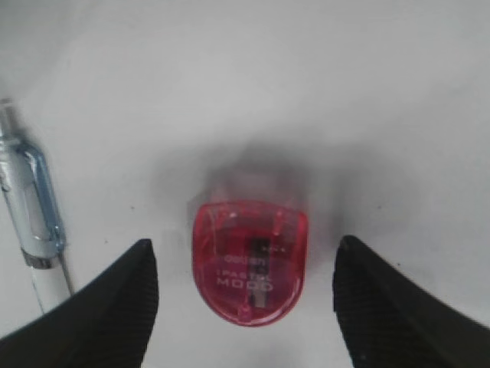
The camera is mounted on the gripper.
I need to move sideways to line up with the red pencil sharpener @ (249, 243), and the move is 0.2 centimetres right.
